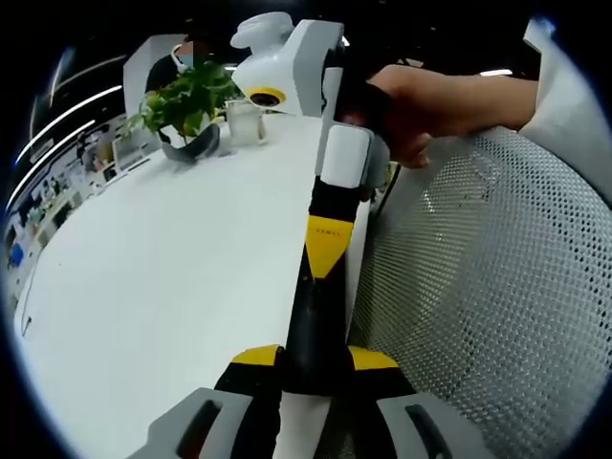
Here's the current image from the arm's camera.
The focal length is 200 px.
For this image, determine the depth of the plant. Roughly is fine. 35 cm
